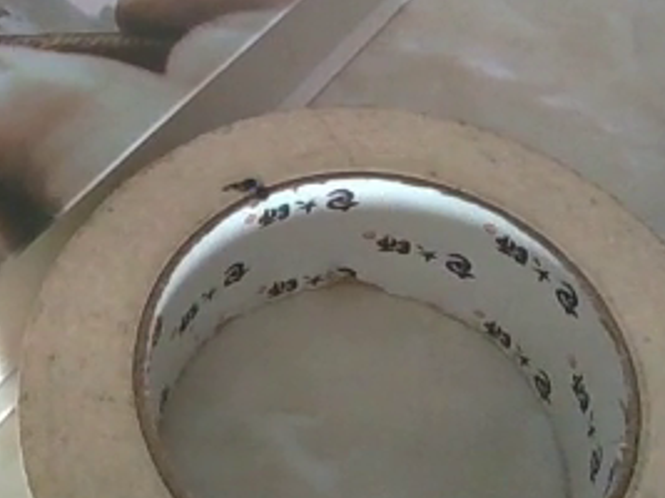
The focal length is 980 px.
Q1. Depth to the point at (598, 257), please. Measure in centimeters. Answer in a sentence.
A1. From the viewpoint of this photo, the point at (598, 257) is 17.9 cm away.

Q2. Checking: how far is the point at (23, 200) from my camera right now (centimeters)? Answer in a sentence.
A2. In camera coordinates, the point at (23, 200) has a depth of 17.1 cm.

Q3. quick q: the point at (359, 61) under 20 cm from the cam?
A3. no

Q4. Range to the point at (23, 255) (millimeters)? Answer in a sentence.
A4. The point at (23, 255) has a depth from the camera of 166 mm.

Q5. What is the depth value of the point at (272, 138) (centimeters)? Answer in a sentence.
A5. Along the camera's viewing axis, the point at (272, 138) is 18.7 cm out.

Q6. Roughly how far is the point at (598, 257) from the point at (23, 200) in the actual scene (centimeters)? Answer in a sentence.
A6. The straight-line distance between the point at (598, 257) and the point at (23, 200) is 10.2 cm.

